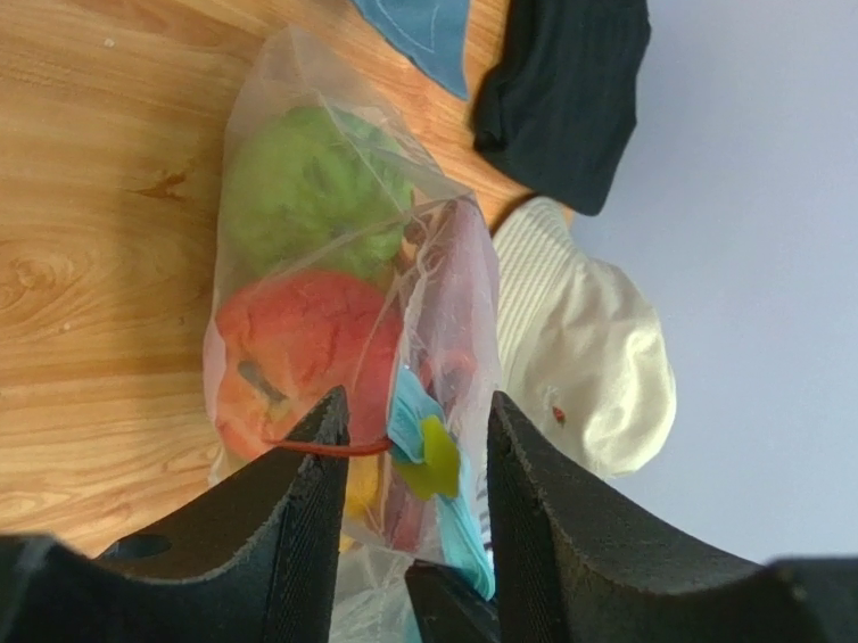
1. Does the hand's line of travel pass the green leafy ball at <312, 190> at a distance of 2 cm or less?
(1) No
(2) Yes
(1) No
